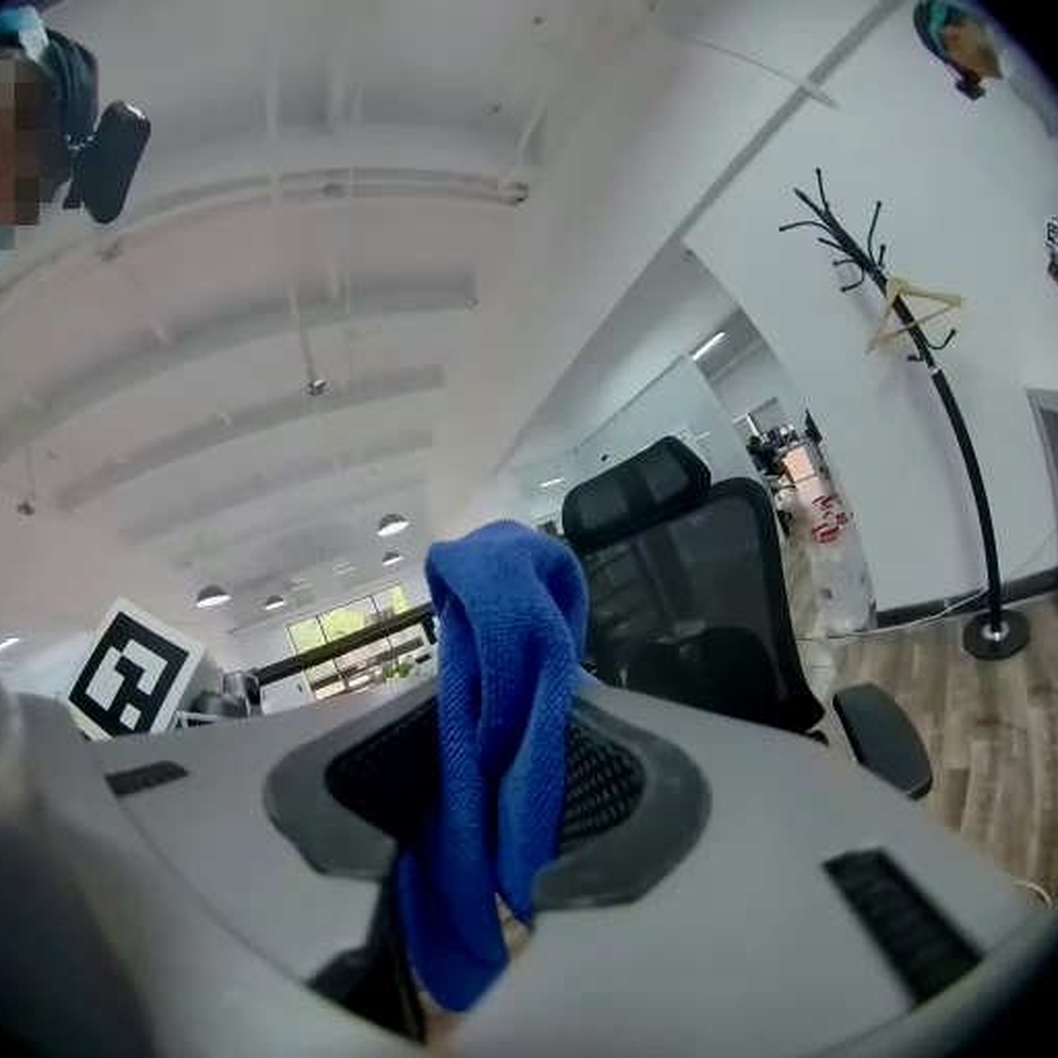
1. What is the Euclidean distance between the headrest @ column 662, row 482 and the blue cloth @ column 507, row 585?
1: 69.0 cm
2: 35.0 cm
1
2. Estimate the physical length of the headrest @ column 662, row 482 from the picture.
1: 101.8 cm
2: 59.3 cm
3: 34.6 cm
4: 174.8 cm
3
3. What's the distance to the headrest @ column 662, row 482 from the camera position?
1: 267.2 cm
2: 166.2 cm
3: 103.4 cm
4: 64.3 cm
4
